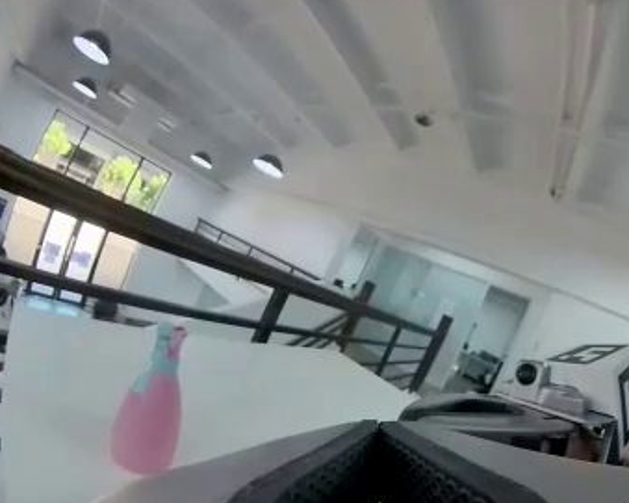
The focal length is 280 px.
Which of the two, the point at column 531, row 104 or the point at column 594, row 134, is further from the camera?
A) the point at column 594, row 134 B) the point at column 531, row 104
B

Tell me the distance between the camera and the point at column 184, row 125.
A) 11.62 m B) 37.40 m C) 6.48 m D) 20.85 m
C

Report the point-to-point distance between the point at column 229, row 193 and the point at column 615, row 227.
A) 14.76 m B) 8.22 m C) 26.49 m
B

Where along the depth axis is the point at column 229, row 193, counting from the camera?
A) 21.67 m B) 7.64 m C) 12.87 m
B

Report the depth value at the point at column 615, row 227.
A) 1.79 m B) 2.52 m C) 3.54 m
B

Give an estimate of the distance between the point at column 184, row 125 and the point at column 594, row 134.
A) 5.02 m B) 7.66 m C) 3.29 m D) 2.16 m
B

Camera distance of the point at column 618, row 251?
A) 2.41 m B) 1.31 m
A

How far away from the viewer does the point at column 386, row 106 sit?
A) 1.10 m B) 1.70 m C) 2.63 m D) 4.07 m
D

